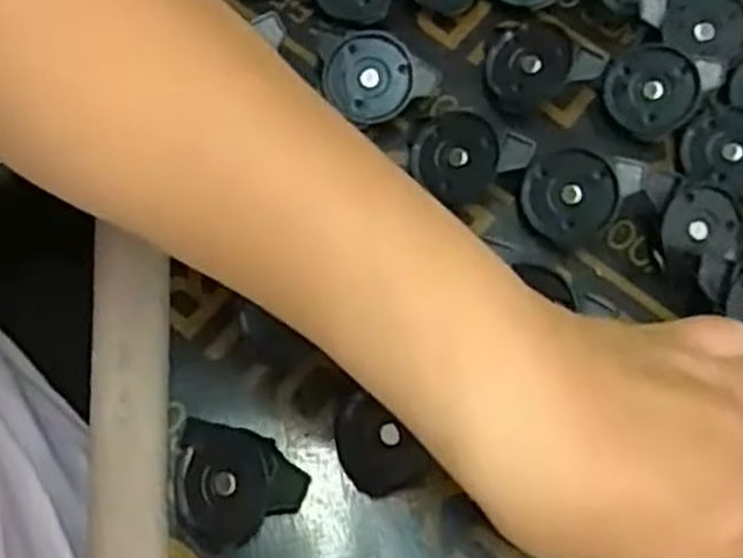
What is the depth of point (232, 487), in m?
0.317
